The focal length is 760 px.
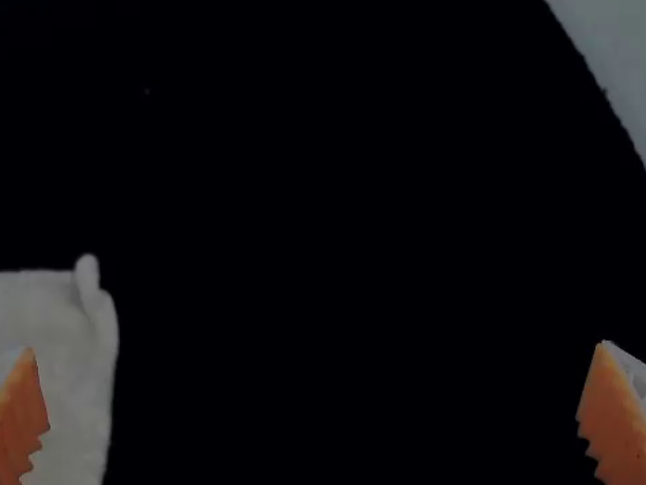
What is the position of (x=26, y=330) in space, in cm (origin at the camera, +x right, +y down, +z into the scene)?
(-12.5, 3.7, 29.6)

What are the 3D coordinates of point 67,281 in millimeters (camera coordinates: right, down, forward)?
(-111, 17, 312)

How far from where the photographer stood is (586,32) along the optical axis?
0.45 metres

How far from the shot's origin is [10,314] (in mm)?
302

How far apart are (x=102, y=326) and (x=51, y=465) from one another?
0.06 metres

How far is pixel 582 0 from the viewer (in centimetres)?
47.7

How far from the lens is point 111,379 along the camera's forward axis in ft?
0.92

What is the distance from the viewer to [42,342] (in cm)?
29.2

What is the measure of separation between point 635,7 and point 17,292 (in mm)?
442

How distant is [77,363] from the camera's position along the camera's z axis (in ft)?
0.93

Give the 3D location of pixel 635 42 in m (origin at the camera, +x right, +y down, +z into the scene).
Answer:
(0.210, -0.133, 0.446)

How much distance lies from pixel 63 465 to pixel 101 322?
63 mm

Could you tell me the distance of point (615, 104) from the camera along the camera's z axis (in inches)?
15.89

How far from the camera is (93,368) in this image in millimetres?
282

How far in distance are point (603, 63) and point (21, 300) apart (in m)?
0.36

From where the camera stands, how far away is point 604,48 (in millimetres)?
440

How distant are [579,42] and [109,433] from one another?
1.188 ft

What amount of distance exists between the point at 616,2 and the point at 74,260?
15.84 inches
